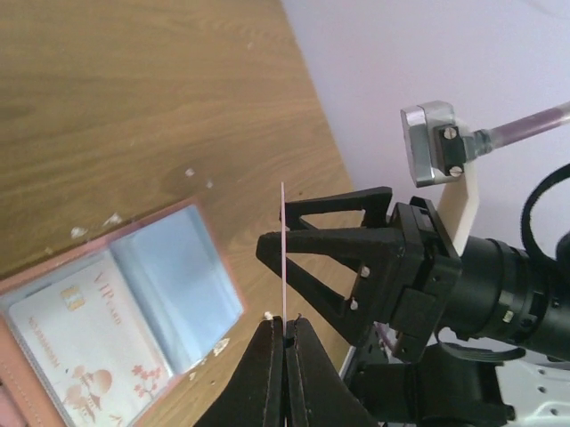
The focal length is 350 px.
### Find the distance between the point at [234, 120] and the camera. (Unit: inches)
14.0

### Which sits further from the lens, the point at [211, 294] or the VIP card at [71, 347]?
point at [211, 294]

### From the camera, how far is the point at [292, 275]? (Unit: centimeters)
20.0

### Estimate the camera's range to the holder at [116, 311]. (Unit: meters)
0.197

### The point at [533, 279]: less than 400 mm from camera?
yes

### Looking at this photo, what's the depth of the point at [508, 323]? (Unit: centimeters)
18.7

